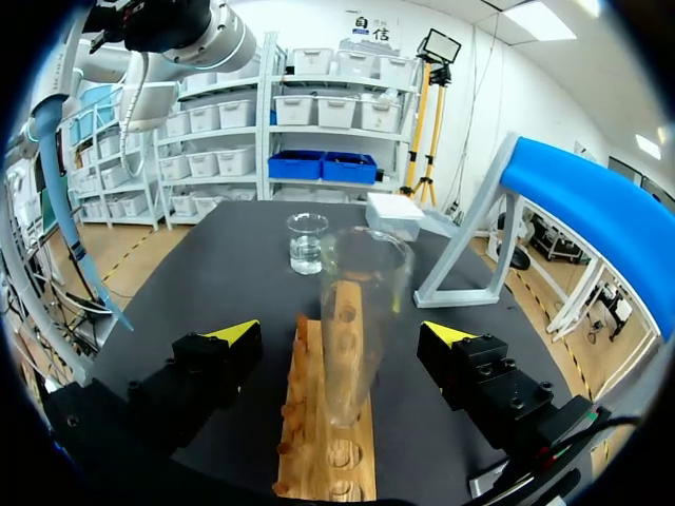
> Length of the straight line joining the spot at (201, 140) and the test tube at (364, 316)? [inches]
101.7 inches
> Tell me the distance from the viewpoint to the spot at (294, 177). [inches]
65.0 inches from the camera.
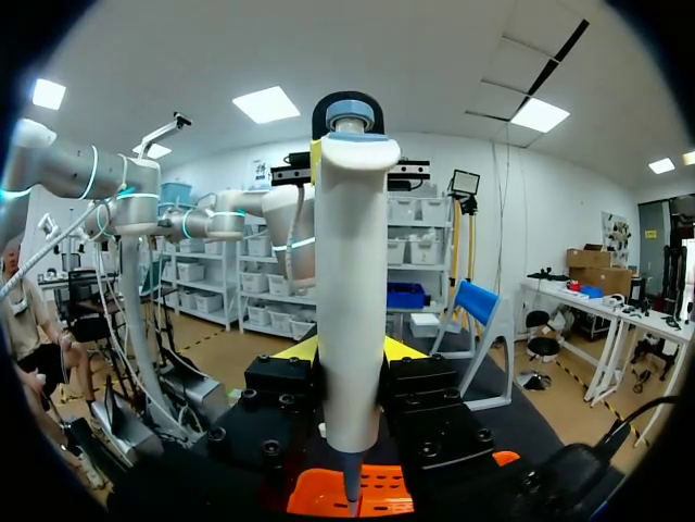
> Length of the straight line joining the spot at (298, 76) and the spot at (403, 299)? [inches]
91.9 inches
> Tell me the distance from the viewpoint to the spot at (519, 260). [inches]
95.8 inches from the camera.
